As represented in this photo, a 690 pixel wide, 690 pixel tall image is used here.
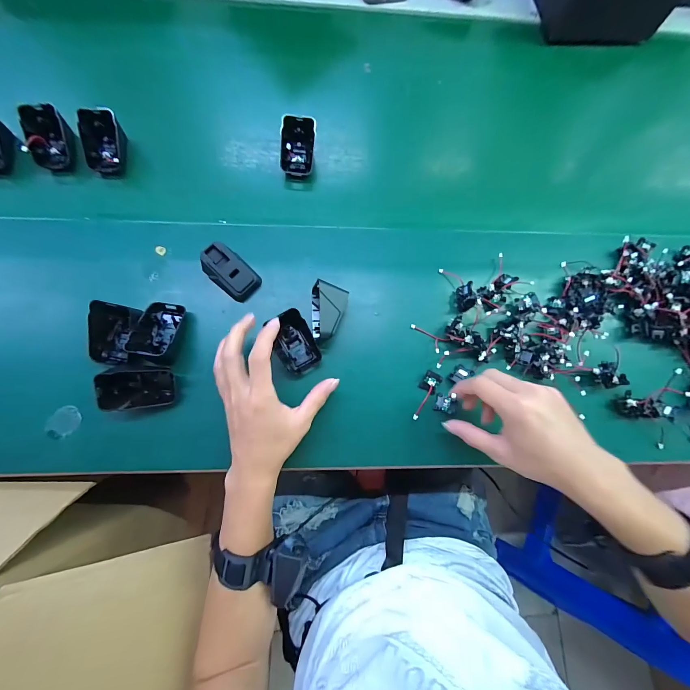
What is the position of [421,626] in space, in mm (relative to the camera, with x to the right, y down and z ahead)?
(80, 295, 322)

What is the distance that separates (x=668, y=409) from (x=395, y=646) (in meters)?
0.403

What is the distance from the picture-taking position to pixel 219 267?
0.352 meters

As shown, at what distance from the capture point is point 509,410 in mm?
273

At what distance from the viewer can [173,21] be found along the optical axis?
0.617 meters

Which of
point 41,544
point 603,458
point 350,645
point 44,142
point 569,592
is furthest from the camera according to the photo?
point 569,592

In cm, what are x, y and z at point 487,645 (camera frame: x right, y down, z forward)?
(13.8, 29.2, 29.9)

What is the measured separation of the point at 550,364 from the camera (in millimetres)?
358

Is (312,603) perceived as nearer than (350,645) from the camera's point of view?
No

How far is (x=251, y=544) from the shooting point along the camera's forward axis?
30.4cm

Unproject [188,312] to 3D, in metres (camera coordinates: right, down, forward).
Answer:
(-0.186, -0.039, 0.365)

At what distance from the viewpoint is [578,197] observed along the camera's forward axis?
871mm

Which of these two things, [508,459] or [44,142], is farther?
[44,142]

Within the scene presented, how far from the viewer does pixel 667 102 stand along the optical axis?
66.6 cm

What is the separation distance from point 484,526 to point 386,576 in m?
0.197

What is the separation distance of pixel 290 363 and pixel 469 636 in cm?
33.2

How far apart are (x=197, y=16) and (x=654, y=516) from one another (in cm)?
104.9

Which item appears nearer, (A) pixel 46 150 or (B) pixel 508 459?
(B) pixel 508 459

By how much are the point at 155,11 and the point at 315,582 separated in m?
1.031

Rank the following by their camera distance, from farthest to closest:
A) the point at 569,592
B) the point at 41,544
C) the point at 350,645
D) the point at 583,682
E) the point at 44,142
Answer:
the point at 583,682
the point at 569,592
the point at 44,142
the point at 350,645
the point at 41,544

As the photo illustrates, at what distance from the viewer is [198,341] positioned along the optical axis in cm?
36.8

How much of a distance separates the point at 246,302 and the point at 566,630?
1.354m

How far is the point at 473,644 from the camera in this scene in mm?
302
